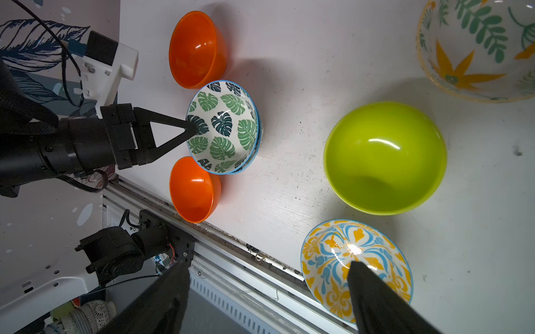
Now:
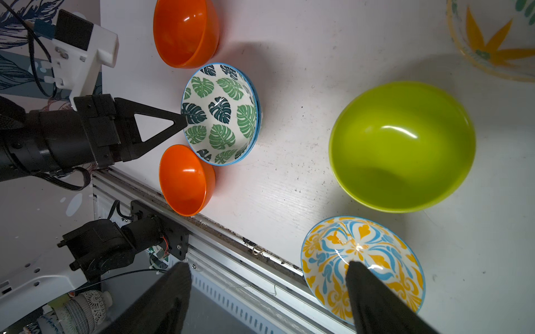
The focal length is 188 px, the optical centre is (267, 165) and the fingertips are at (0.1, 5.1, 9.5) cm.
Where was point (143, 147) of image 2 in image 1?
[157, 152]
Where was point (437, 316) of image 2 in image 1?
[429, 314]
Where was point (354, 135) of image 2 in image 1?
[346, 147]
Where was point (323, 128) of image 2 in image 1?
[320, 141]
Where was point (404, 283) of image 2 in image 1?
[396, 281]
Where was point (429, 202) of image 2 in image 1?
[412, 205]
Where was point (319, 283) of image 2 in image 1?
[318, 284]
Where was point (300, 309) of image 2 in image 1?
[301, 313]
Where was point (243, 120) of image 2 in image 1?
[243, 133]
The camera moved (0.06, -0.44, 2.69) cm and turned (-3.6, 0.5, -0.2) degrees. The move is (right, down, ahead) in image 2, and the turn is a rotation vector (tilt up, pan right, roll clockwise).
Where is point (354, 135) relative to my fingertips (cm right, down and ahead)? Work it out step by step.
Same point in image 1: (346, 147)
Lens distortion: small
Without the rotation = (346, 147) rotated by (3.6, -0.5, 0.2) degrees = (345, 135)
Shift in x = 345 - 354 = -9 px, too small to triangulate
Estimated depth ≈ 20.8 cm
Right of the camera ≈ 9.6 cm
Down from the camera ≈ -3.1 cm
From the fingertips = (right, down, depth) - fingertips = (9.6, -3.1, 20.8) - (0.1, 5.1, 9.5) = (9.5, -8.2, 11.3) cm
Between the fingers? no
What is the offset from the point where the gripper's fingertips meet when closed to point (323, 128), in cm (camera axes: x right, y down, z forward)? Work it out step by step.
Same point in image 1: (320, 141)
Lens distortion: small
Without the rotation = (320, 141) rotated by (3.6, -0.5, 0.2) degrees = (319, 129)
Shift in x = 319 - 323 = -4 px, too small to triangulate
Estimated depth ≈ 24.8 cm
Right of the camera ≈ 7.4 cm
Down from the camera ≈ -4.6 cm
From the fingertips = (right, down, depth) - fingertips = (7.4, -4.6, 24.8) - (0.1, 5.1, 9.5) = (7.3, -9.7, 15.3) cm
Between the fingers? no
